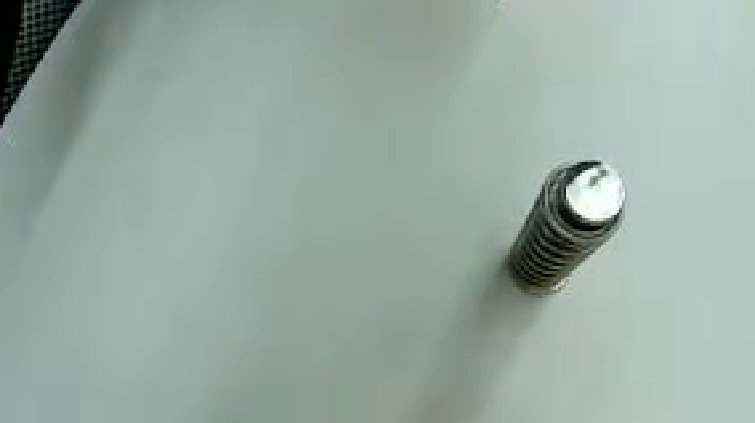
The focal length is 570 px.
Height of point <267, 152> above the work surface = 0 mm
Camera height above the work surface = 149 mm
